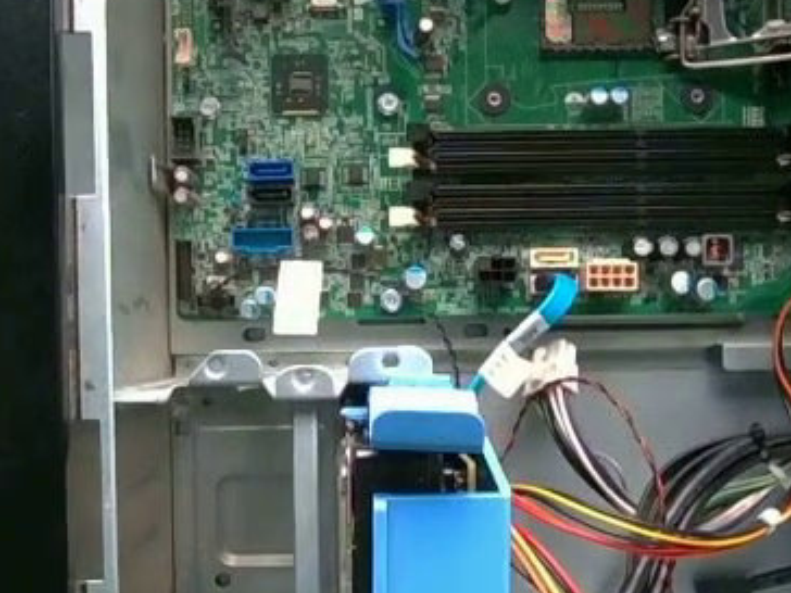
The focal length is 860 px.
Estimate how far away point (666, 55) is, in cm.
31.3
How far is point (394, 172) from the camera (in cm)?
31.6
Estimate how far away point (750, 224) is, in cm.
31.1
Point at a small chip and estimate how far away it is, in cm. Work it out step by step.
Pixel: (298, 72)
Opposite edges: (299, 55), (299, 116)
Apparent span = 116 - 55 = 61 px
Physical span ≈ 2.3 cm
Distance = focal length * physical span / apparent span = 860 * 2.3 / 61 = 32.4 cm
